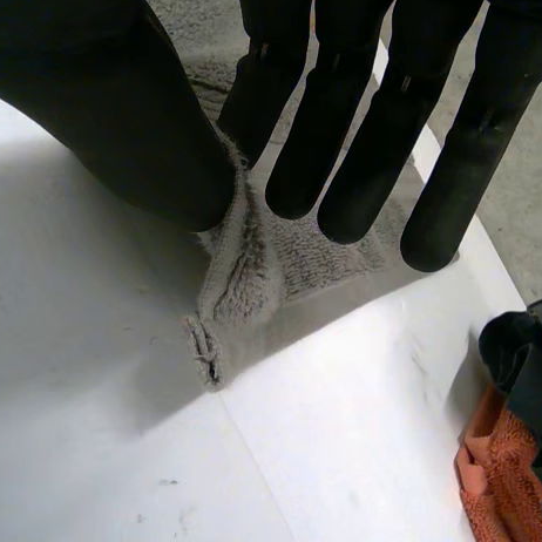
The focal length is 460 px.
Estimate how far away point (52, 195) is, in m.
0.154
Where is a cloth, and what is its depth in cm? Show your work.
Location: (502, 494)
Edge pixels: (461, 480), (531, 462)
Apparent size = √((531 − 461)² + (480 − 462)²) = 72 px
Actual size ≈ 4.0 cm
Distance from the camera = focal length × actual size / apparent size = 460 × 4.0 / 72 = 25.6 cm
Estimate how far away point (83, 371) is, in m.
0.137
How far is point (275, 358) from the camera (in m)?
0.200
